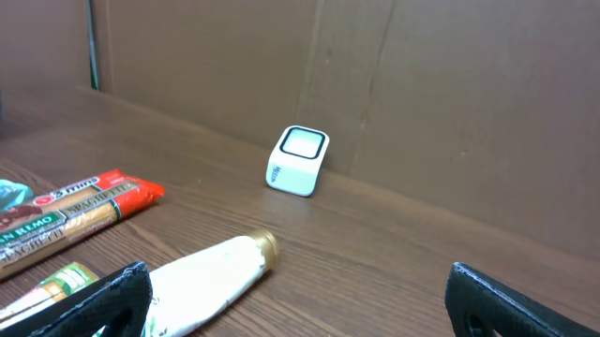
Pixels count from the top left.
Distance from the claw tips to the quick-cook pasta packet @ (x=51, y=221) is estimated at 13.8 inches.
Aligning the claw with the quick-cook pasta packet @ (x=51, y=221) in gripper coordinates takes 10.5 inches left and 4.6 inches down.
